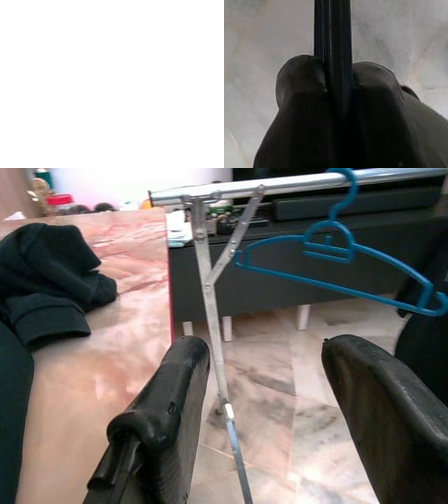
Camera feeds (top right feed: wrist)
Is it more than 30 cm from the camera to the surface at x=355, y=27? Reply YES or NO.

YES

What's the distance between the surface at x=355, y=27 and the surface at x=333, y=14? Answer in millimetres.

527

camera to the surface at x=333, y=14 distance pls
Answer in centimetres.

8.0

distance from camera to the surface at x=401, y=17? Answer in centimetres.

59.6

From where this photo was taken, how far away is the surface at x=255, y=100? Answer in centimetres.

63.4

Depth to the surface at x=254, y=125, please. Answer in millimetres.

646

